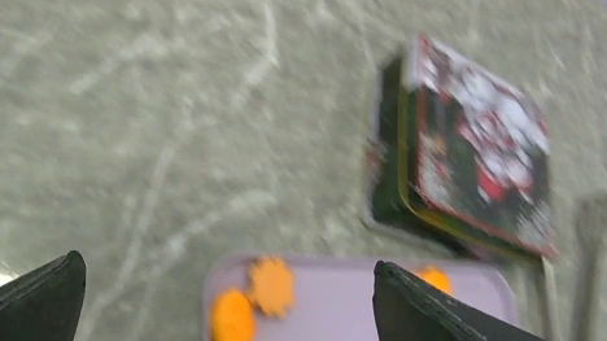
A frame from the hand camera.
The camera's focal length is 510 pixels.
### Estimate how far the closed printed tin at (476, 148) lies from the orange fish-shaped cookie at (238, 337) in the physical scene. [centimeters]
Roughly 25.7 centimeters.

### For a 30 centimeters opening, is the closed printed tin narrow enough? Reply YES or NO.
YES.

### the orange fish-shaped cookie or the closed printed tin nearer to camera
The orange fish-shaped cookie.

